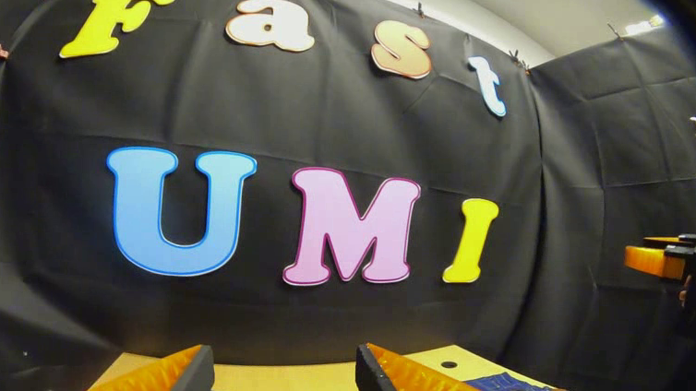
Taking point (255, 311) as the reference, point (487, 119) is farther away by 24.9 centimeters.
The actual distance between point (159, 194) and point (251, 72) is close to 38.8 centimeters.
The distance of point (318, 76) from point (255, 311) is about 67.2 centimeters.
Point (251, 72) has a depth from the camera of 62.4 centimeters.
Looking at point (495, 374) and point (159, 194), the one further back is point (495, 374).
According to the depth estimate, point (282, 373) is 63.1 centimeters from the camera.
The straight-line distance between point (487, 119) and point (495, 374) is 88.2 centimeters.
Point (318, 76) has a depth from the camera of 68.6 centimeters.
